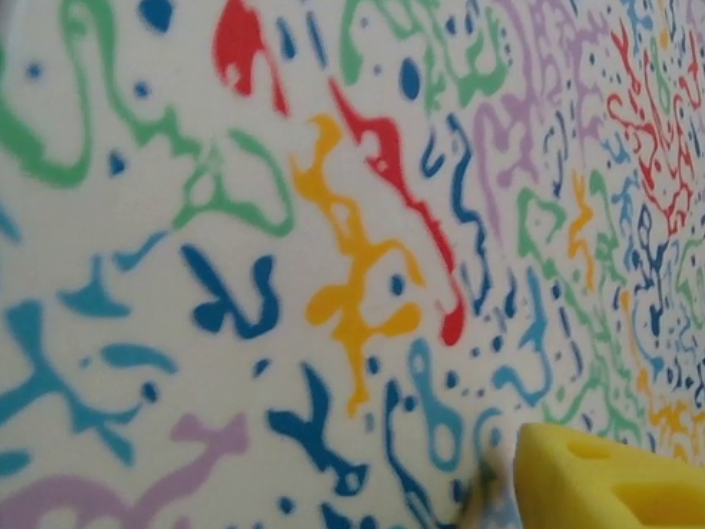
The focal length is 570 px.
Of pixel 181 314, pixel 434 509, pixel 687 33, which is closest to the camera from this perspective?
pixel 181 314

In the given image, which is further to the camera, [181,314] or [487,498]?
[487,498]

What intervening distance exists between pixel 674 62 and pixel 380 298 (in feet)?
0.44

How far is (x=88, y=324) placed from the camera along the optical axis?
0.06 m

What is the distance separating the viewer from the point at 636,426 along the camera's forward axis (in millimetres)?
124

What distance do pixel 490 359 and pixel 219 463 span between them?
0.05 metres

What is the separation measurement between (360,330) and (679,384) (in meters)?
0.10

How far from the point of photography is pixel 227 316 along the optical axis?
0.211 feet

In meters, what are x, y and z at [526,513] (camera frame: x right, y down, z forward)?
(0.026, 0.037, 0.086)

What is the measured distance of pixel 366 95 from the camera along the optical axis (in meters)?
0.08

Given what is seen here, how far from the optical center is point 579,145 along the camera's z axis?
11.7 cm

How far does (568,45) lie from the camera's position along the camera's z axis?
11.9cm

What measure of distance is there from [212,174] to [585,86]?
94mm

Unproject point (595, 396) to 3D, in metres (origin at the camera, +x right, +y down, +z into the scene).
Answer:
(0.048, 0.026, 0.112)

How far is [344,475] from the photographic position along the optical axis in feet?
0.25

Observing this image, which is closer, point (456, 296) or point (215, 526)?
point (215, 526)

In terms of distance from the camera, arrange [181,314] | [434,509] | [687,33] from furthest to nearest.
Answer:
[687,33] → [434,509] → [181,314]

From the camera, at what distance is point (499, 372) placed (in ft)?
0.31

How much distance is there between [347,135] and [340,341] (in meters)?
0.03

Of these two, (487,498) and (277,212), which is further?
(487,498)

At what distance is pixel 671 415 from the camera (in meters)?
0.14

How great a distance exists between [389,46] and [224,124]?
0.03m

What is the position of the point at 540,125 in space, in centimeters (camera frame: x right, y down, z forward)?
(3.7, -2.7, 10.8)
